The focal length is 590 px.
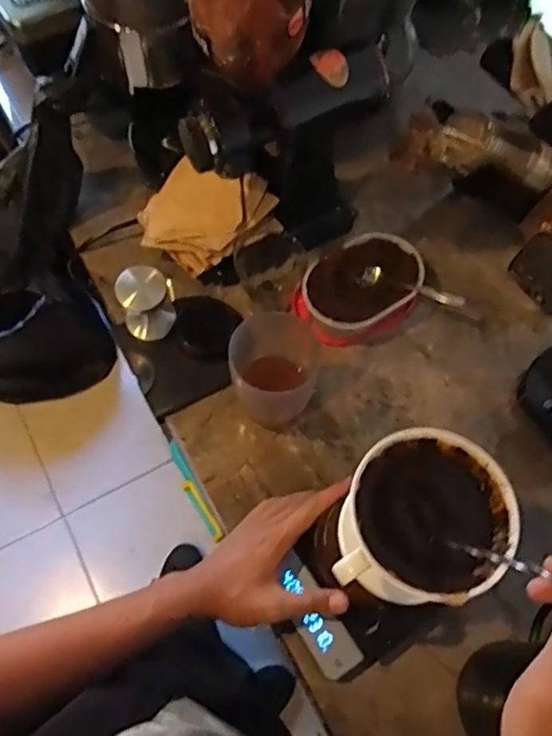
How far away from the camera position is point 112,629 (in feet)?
1.488

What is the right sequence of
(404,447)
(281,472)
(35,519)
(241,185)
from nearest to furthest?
1. (404,447)
2. (281,472)
3. (241,185)
4. (35,519)

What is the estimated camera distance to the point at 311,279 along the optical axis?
671 millimetres

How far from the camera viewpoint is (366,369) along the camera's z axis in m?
0.677

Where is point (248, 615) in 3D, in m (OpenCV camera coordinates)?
(-0.024, 0.213, 0.509)

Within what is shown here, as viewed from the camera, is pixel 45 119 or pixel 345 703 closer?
pixel 345 703

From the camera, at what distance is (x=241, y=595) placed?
0.511m

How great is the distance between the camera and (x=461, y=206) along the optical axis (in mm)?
832

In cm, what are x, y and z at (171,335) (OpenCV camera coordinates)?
(-11.7, -3.6, 66.5)

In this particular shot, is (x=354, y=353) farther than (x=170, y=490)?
No

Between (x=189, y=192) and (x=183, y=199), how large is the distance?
0.010m

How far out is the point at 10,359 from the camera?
4.776ft

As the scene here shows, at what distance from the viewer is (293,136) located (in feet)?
1.964

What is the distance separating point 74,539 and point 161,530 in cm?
22.2

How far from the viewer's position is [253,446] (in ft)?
2.066

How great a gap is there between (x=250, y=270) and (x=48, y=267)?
27.2 cm

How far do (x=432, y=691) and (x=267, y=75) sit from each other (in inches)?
22.91

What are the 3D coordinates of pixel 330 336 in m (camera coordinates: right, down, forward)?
(0.064, -0.037, 0.691)

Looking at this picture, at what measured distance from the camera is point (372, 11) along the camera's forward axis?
791 mm

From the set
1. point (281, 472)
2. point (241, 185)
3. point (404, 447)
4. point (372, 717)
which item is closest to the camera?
point (404, 447)

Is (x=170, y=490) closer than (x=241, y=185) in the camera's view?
No

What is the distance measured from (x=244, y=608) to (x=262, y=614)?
0.016 metres

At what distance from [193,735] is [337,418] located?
35.0 cm
